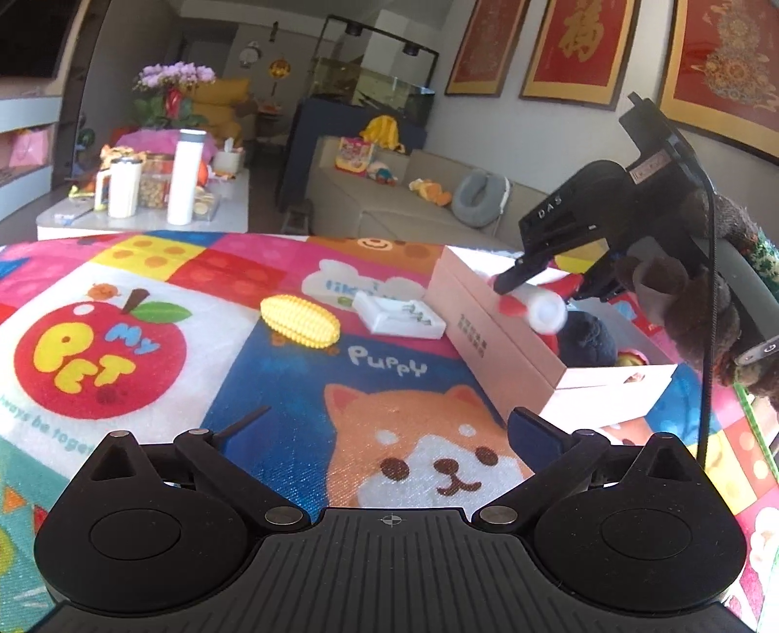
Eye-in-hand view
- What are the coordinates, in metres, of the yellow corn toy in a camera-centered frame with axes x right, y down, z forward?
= -0.063, 0.000, 0.249
